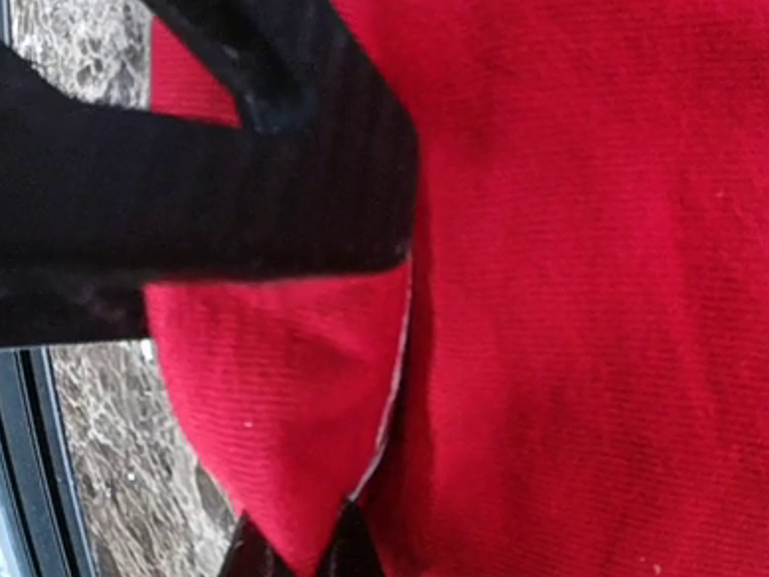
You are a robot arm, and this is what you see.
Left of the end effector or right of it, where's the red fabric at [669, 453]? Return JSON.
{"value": "right"}
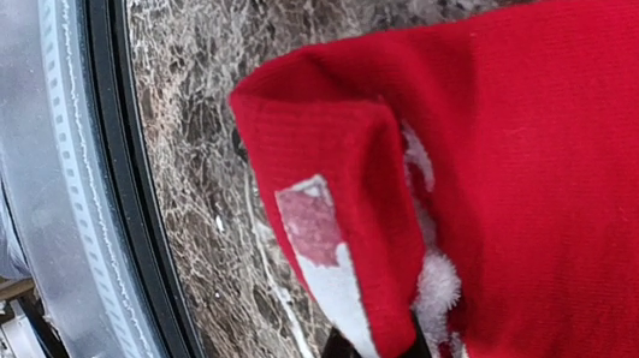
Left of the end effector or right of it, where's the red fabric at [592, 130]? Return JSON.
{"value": "right"}
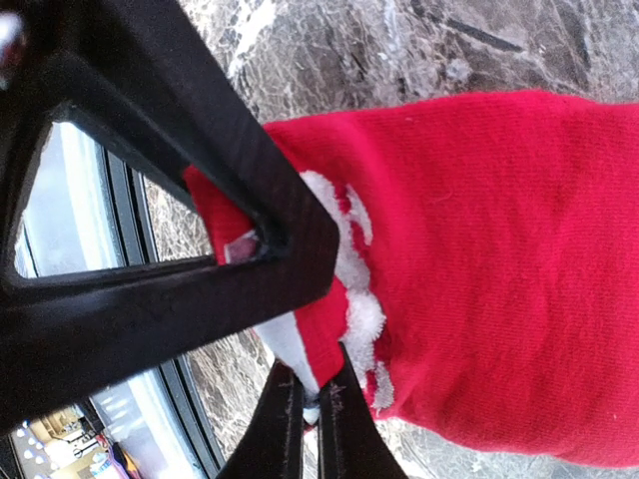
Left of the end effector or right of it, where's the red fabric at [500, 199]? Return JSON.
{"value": "right"}
